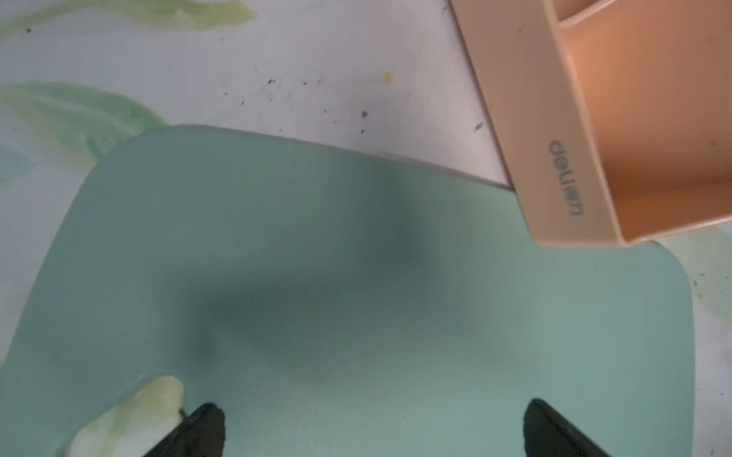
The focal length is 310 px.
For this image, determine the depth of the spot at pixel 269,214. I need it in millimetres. 130 millimetres
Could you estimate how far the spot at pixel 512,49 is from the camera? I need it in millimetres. 122 millimetres
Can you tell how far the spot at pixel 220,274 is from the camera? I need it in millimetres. 125 millimetres
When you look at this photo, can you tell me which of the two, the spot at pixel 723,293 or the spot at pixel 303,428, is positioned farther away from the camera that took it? The spot at pixel 723,293
